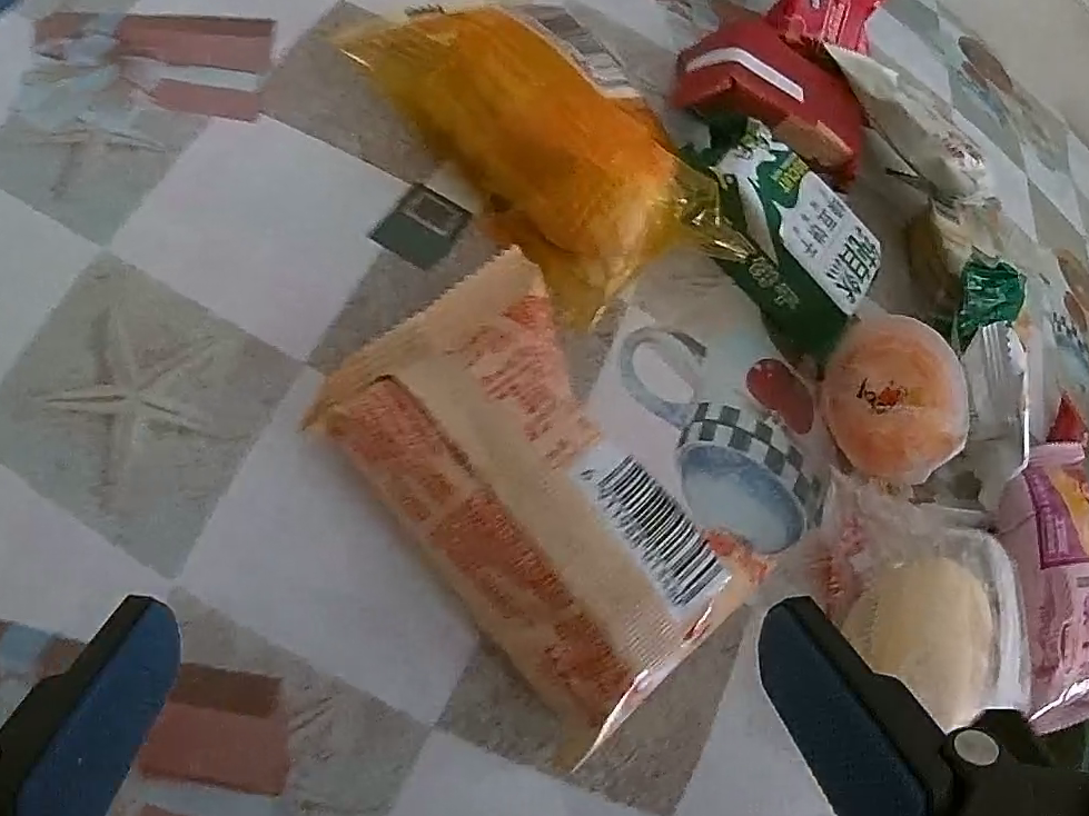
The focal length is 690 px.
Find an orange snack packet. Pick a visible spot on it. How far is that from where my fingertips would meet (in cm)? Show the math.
Where the fingertips would meet: at (465, 584), depth: about 13.1 cm
Orange snack packet: at (571, 557), depth: about 12.7 cm
Ahead = object depth - fingertip depth = 12.7 - 13.1 = -0.4 cm
Right of the fingertips: about 2.0 cm
Down from the fingertips: about -0.6 cm
Straight-line distance = sqrt(ahead^2 + right^2 + down^2) = sqrt((-0.4)^2 + 2.0^2 + (-0.6)^2) = 2.1 cm
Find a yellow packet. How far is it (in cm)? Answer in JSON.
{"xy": [510, 90], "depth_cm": 15.6}
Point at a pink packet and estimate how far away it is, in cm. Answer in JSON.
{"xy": [1047, 527], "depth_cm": 16.4}
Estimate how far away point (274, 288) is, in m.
0.17
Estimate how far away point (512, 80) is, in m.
0.15
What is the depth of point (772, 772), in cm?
15.2
